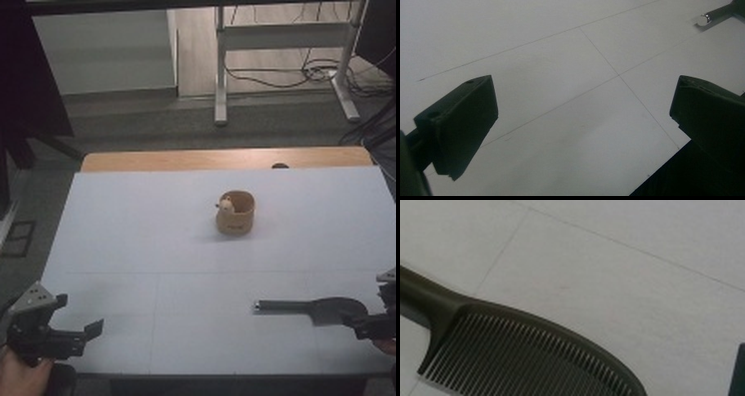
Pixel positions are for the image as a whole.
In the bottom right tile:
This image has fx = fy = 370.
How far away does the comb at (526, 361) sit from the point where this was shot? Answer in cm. 17.5cm.
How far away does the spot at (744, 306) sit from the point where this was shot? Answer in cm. 20.2cm.
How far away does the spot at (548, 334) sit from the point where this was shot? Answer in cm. 17.8cm.
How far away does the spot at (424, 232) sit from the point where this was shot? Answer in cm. 21.0cm.
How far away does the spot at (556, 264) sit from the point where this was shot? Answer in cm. 20.6cm.
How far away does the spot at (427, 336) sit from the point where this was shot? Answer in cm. 18.1cm.
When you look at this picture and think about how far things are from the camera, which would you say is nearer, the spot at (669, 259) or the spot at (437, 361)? The spot at (437, 361) is the nearer one.
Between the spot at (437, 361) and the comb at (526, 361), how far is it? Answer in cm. roughly 4.5cm
